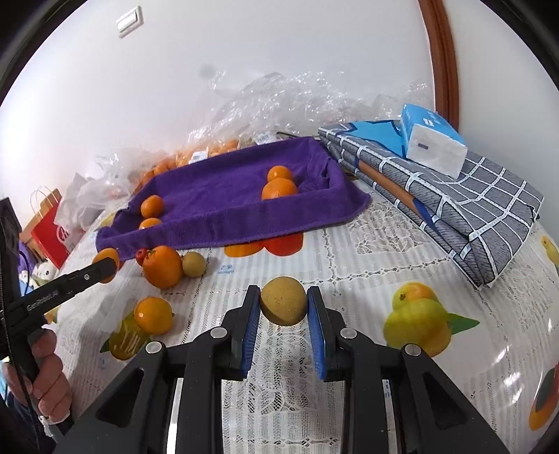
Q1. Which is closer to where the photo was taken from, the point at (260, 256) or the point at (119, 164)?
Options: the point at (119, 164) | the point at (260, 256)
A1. the point at (260, 256)

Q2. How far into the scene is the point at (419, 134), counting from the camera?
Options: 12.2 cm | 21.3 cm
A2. 21.3 cm

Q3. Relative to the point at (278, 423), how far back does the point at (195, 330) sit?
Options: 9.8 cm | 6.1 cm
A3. 6.1 cm

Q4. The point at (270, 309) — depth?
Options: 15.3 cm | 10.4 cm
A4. 10.4 cm

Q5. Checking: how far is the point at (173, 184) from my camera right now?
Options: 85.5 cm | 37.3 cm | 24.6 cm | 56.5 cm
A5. 37.3 cm

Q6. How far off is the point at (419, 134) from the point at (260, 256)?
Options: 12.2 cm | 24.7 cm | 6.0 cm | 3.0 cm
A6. 24.7 cm

